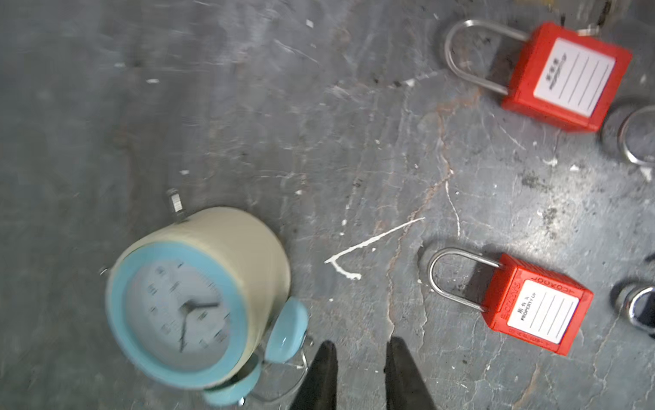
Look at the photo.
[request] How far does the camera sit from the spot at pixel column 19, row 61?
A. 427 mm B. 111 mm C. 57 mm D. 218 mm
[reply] D.
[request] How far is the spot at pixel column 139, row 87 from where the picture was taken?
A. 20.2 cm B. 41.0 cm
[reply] A.
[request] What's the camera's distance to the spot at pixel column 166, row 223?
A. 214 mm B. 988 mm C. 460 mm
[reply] A.
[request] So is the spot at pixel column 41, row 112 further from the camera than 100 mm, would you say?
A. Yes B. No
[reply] A.
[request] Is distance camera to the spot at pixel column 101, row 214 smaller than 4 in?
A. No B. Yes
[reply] A.
